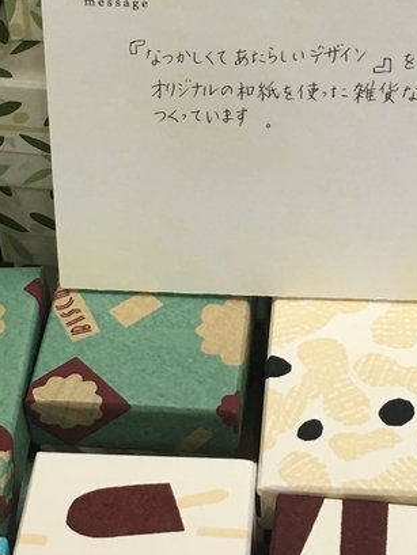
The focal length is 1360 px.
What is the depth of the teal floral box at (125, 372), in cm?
48.0
